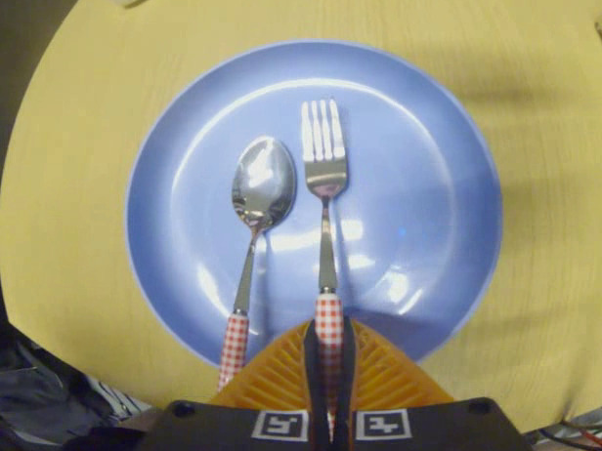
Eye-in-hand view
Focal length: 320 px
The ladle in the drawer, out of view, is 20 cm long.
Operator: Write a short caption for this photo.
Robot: Cutlery on a plate beneath a gripper
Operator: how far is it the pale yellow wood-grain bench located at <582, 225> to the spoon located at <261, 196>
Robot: 20.6 cm
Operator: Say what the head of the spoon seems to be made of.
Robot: It seems to be made of shiny metal.
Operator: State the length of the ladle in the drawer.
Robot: 20 cm
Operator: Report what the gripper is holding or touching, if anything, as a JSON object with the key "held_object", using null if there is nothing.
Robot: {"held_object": "fork"}
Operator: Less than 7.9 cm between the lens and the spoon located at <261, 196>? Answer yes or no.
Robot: no
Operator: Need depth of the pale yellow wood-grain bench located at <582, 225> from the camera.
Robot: 14.6 cm
